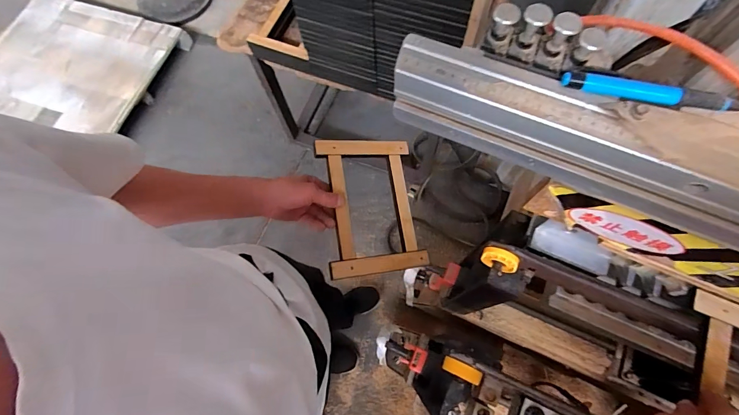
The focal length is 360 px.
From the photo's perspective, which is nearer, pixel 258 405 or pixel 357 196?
pixel 258 405

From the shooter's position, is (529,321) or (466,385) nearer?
(466,385)

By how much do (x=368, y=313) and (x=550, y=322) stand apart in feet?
2.462

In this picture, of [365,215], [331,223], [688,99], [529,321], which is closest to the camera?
[688,99]

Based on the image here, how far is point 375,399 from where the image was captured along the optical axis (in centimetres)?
135.9

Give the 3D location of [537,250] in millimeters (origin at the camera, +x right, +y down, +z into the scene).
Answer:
(230, 59, 492)

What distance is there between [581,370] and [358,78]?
0.940m

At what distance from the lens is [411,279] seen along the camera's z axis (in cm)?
107.0

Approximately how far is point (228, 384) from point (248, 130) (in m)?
1.911

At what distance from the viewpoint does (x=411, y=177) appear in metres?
1.515

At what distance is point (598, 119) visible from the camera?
268 millimetres

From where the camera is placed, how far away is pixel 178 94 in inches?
80.65

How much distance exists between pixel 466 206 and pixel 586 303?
104.3cm

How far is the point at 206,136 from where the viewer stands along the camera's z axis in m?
2.051

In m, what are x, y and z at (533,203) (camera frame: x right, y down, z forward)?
(0.177, -0.005, 0.390)

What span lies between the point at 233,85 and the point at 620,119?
204.4cm

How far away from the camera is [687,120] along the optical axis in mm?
257

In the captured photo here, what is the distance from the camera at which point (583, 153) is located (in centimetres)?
28.9

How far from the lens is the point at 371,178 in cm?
174.0

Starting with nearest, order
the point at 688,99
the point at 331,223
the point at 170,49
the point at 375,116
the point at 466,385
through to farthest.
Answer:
the point at 688,99, the point at 466,385, the point at 331,223, the point at 375,116, the point at 170,49

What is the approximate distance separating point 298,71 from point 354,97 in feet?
2.415

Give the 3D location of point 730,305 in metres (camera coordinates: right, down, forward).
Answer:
(0.443, 0.121, 0.441)

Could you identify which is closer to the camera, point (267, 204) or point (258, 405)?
point (258, 405)
